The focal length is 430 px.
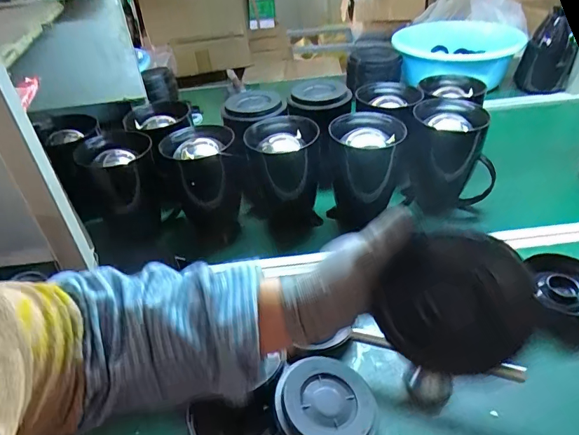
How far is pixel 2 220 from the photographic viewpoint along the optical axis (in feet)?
2.012

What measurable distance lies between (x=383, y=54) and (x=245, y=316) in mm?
1121

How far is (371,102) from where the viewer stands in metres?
0.888

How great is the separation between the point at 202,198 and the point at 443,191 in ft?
1.528

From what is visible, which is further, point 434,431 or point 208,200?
point 208,200

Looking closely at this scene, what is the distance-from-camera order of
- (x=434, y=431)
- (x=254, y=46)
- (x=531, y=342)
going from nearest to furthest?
(x=434, y=431)
(x=531, y=342)
(x=254, y=46)

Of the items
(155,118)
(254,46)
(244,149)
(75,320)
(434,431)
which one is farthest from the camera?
(254,46)

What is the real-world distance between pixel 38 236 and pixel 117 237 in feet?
0.752

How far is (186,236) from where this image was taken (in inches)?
34.31

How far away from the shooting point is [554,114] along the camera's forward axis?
1.175 metres

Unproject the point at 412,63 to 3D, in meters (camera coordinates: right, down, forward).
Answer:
(0.371, -0.464, 1.290)

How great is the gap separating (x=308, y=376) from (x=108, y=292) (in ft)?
0.939

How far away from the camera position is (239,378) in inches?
13.28

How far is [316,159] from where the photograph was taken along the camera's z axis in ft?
2.528

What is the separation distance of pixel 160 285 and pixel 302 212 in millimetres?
503

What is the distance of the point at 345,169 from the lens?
78.9cm

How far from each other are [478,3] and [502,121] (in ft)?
3.594

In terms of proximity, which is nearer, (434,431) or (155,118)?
(434,431)

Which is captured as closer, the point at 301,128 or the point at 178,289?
the point at 178,289

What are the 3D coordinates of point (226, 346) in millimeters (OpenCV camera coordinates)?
(-47, 97, 320)

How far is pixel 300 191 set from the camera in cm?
82.9

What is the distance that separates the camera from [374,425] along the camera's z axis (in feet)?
1.614

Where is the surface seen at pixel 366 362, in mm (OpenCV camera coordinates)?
(105, 199, 589)
